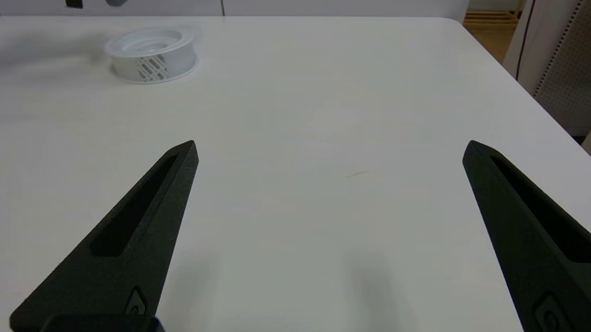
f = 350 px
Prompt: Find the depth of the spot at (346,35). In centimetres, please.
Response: The depth is 52.0 centimetres.

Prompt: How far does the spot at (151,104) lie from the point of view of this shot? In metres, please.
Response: Approximately 0.368 metres.

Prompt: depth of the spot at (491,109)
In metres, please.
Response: The camera is 0.371 metres from the spot at (491,109).

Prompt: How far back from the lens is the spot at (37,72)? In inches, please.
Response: Estimated at 16.5 inches.

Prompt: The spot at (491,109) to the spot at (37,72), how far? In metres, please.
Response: Around 0.530 metres.

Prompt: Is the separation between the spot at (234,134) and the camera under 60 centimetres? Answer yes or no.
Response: Yes.

